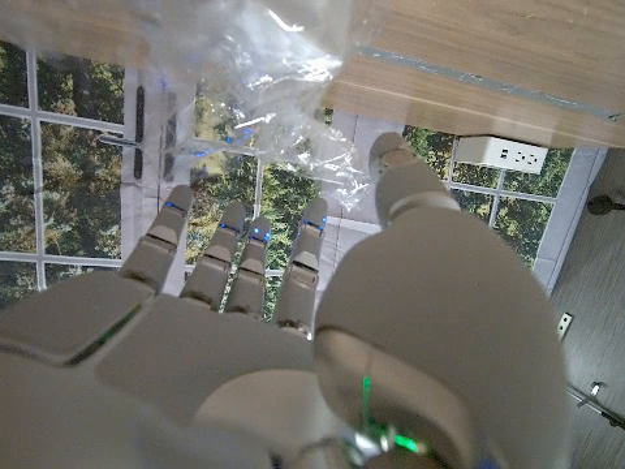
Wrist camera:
Question: is the spot at pixel (589,235) further away than 69 cm from cam
Yes or no?
Answer: Yes

Question: What's the camera's distance to the spot at pixel (107,112)? Measure in cm. Tell me briefly.
Answer: Approximately 41.0 cm.

Question: Is the spot at pixel (546,141) less than 20 cm from the camera? Yes or no?
Answer: No

